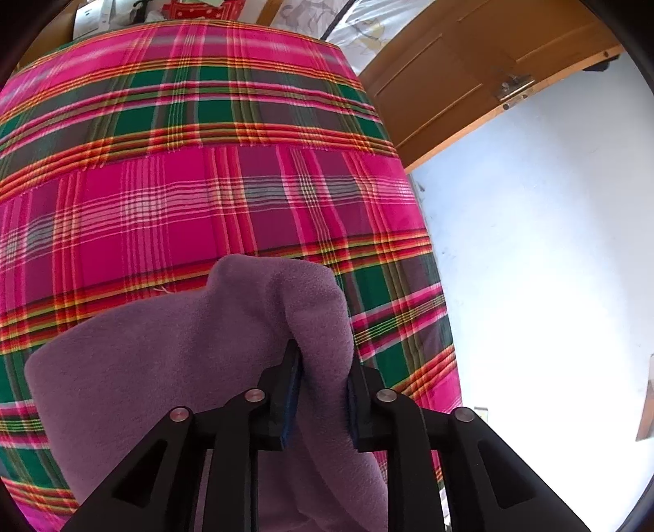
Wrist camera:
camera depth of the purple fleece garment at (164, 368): 11.2 centimetres
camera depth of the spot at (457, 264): 121.4 centimetres
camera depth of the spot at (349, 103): 29.0 centimetres
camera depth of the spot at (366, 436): 6.6 centimetres
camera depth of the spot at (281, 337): 13.1 centimetres
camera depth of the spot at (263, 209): 19.5 centimetres
